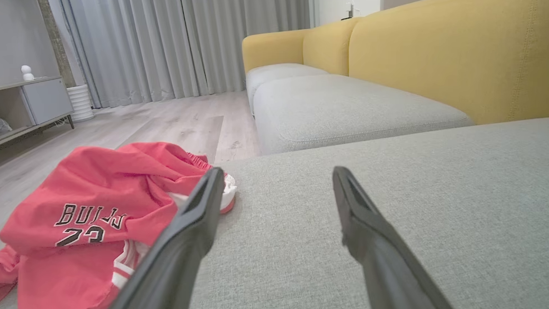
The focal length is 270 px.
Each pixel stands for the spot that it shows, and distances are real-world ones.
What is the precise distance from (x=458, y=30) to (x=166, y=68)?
11.513 feet

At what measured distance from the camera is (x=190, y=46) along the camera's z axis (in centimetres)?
354.6

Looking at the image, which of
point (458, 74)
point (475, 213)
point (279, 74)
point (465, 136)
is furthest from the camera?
point (279, 74)

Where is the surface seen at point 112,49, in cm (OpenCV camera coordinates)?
(-205.6, -133.9, 342.5)

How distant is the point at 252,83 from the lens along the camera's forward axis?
2.001 metres

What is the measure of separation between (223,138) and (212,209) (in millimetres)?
1846

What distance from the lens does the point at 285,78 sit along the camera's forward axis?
1.640 metres

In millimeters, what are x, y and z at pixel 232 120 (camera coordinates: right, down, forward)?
(-354, -285, 2310)

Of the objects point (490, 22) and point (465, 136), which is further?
point (490, 22)

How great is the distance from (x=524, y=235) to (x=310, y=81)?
118.6cm

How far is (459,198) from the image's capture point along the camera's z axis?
0.299 metres

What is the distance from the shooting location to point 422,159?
15.58 inches

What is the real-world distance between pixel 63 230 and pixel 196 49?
3726 mm

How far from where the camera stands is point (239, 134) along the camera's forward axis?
77.43 inches

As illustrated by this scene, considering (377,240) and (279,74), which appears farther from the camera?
(279,74)

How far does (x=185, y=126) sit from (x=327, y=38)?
1326mm

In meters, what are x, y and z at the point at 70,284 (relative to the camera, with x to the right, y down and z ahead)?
(-0.169, 0.108, 0.219)

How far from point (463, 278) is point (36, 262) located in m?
0.369

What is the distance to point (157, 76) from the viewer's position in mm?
3613

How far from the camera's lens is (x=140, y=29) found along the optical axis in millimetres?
3395

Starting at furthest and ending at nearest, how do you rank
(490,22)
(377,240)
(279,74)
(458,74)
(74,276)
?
(279,74) > (458,74) > (490,22) > (74,276) > (377,240)

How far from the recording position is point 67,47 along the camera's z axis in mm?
3163

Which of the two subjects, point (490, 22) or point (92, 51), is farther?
point (92, 51)
